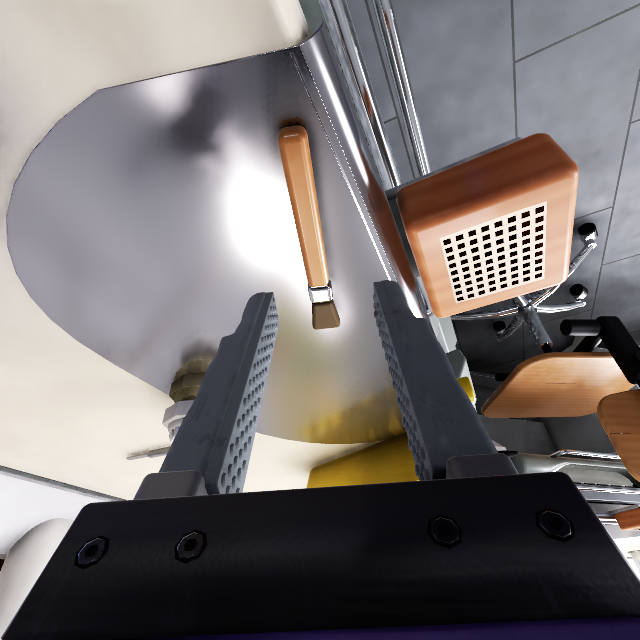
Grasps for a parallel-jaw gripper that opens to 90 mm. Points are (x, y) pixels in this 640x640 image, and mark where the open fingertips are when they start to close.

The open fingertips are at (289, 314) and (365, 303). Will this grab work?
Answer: No

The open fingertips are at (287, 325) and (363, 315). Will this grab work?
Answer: No

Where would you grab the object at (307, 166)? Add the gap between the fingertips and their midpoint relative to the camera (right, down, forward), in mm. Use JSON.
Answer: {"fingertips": [[284, 250], [343, 243]], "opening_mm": 36, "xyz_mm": [-4, -45, 227]}

